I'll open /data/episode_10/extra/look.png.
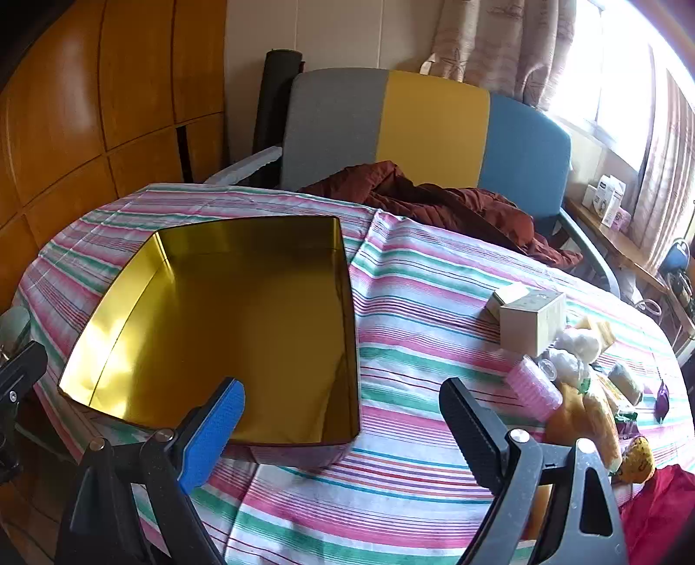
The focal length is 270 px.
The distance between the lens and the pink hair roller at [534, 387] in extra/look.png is 19.6cm.
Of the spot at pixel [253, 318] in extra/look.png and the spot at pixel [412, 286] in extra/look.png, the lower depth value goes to the spot at pixel [253, 318] in extra/look.png.
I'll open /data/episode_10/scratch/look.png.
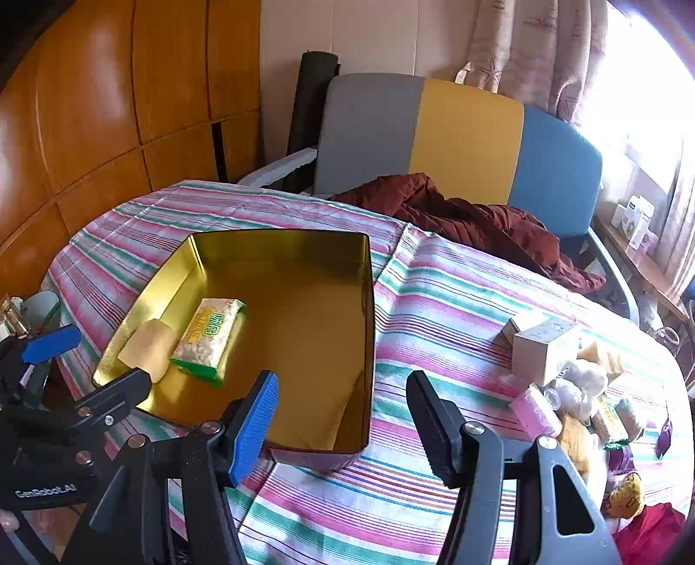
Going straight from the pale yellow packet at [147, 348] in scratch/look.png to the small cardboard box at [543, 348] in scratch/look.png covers 41.2cm.
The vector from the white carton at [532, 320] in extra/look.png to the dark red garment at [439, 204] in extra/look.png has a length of 39.0cm.
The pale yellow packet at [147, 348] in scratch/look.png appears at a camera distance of 22.2cm.
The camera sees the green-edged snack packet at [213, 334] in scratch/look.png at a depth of 25.9cm.
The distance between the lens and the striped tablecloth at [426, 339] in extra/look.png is 26.5cm.
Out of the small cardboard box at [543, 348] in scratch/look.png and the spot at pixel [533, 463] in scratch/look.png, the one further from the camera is the small cardboard box at [543, 348] in scratch/look.png.
